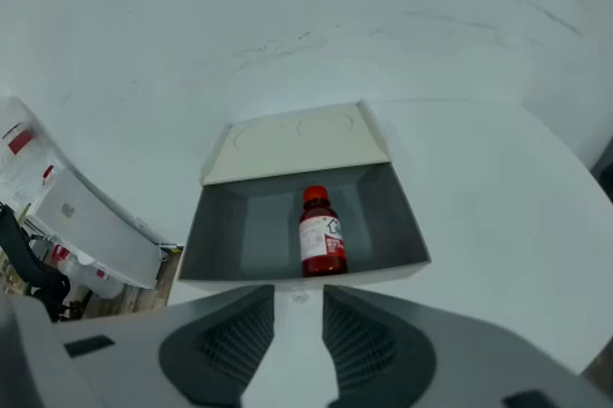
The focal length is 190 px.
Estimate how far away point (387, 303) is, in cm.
7.8
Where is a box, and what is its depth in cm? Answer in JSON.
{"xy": [236, 232], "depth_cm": 23.5}
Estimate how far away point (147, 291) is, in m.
0.937
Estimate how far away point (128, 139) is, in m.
0.470
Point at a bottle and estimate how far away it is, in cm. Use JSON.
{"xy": [322, 235], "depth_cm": 17.0}
